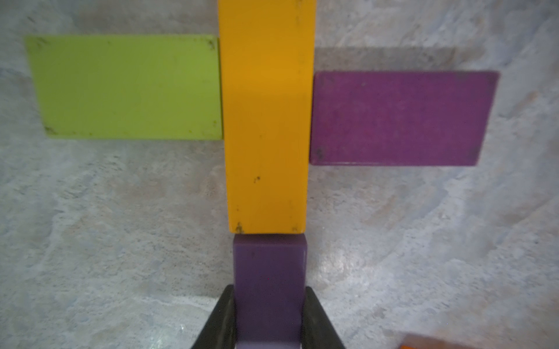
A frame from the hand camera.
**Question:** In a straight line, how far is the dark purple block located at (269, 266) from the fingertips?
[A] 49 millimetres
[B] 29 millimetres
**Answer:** [B] 29 millimetres

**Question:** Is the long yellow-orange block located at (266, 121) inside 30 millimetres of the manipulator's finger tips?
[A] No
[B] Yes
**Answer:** [A] No

